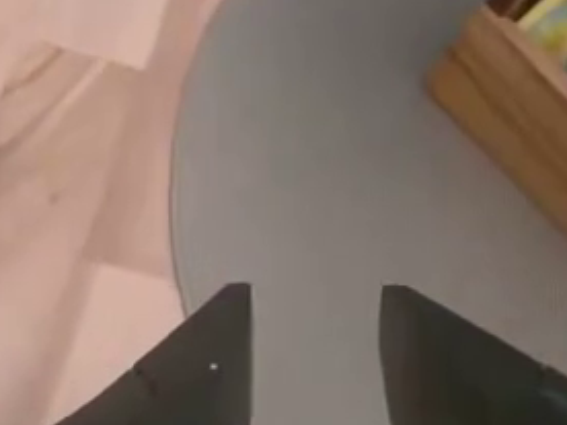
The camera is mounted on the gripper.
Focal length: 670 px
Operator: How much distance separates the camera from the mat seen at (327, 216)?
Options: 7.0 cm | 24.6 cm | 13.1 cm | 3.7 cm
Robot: 24.6 cm
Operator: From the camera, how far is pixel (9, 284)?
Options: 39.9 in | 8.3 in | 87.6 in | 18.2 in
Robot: 8.3 in
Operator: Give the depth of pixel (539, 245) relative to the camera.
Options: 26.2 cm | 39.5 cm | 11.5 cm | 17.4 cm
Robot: 26.2 cm
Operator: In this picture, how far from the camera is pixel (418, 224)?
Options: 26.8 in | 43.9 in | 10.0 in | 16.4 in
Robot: 10.0 in
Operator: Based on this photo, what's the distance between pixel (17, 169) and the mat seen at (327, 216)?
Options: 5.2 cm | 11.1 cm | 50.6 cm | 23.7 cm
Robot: 11.1 cm
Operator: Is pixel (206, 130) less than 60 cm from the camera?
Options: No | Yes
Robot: Yes
